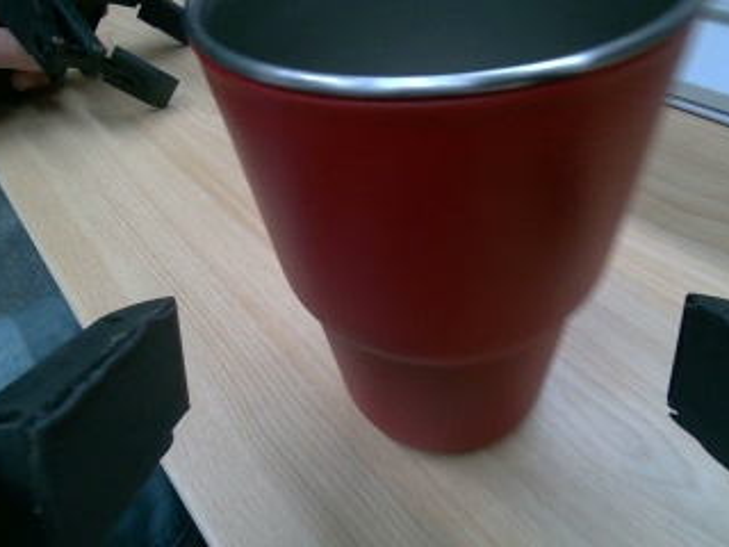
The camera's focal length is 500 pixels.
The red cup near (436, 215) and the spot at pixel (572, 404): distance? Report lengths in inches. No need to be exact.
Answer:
Roughly 5 in.
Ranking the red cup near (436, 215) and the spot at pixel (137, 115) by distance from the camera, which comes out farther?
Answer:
It's the spot at pixel (137, 115).
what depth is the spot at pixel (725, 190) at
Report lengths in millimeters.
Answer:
About 221 mm.
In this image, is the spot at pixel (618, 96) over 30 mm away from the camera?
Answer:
Yes
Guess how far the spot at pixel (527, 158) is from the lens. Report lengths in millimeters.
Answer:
72 mm from the camera.
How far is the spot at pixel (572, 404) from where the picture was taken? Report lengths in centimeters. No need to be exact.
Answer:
It's roughly 16 cm from the lens.
